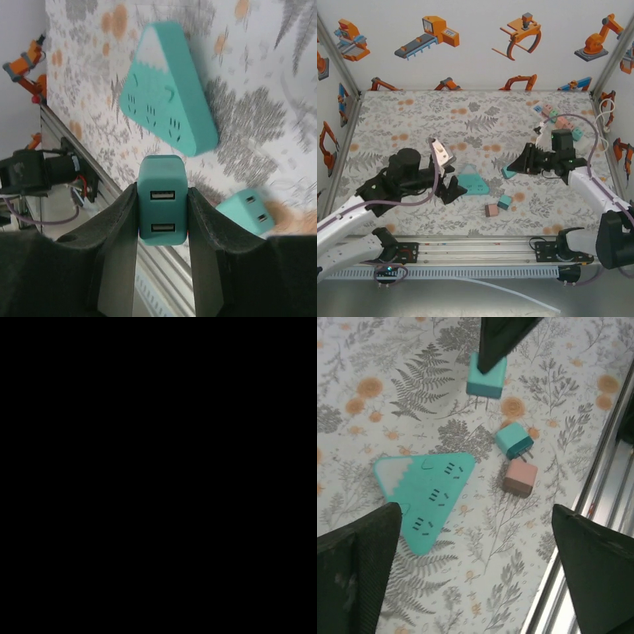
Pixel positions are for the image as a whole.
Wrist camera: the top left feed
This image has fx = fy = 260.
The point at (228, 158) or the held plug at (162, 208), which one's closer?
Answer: the held plug at (162, 208)
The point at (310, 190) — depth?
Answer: about 197 millimeters
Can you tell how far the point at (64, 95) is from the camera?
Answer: about 613 millimeters
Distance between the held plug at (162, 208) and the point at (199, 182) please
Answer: about 168 millimeters
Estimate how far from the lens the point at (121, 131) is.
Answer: about 421 millimeters
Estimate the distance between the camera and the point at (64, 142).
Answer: about 641 millimeters
